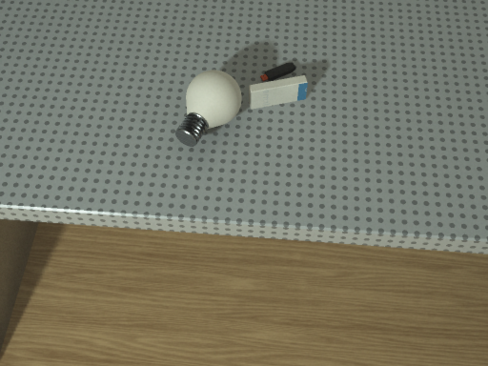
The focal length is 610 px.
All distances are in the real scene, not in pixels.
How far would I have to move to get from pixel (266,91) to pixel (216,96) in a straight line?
6.6 centimetres

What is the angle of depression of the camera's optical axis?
58°

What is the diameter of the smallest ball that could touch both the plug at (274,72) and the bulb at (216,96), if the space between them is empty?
4.7 centimetres

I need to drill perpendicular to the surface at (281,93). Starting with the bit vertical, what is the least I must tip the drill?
90°

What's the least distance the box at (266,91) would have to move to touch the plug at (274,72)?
2.4 centimetres

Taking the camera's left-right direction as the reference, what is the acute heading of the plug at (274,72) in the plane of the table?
27°

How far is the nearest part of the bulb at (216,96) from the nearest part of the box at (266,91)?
1.1 centimetres

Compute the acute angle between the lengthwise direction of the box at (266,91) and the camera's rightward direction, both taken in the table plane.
13°

